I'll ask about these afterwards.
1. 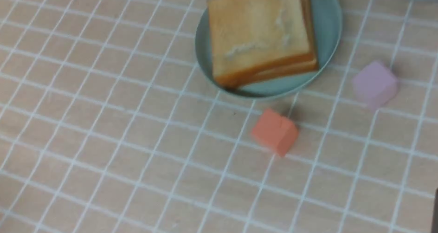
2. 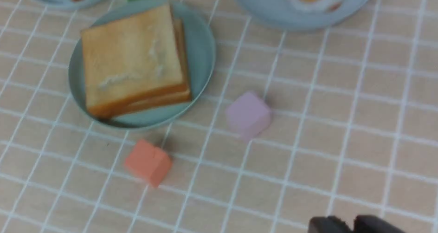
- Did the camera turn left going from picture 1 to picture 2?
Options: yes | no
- no
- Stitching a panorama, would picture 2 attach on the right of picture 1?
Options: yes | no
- yes
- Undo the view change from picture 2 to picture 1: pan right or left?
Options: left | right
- right
